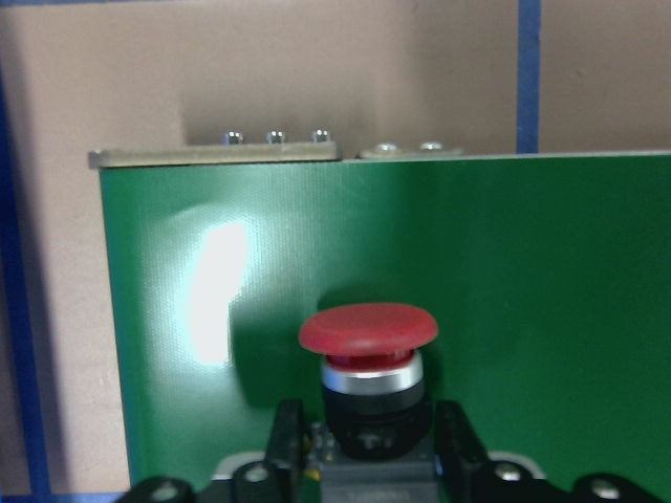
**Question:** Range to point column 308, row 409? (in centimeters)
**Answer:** Around 17.2 centimetres

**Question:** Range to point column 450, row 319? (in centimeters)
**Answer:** Around 16.9 centimetres

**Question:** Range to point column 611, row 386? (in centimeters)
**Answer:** Around 17.1 centimetres

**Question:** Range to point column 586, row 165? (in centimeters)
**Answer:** Around 16.1 centimetres

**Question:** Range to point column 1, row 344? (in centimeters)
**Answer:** Around 22.9 centimetres

